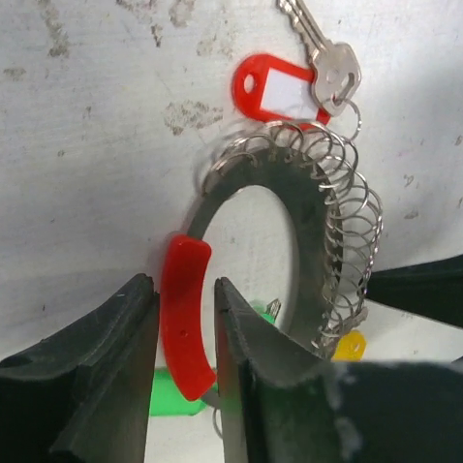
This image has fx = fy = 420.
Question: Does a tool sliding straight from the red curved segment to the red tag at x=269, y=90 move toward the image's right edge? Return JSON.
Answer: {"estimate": "yes"}

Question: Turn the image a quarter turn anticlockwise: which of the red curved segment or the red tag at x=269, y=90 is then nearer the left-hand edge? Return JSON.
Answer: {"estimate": "the red tag"}

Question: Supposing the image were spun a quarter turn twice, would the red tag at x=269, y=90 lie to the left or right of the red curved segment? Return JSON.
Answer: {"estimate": "left"}

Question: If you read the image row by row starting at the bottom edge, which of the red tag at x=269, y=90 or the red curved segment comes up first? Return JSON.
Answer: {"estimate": "the red curved segment"}

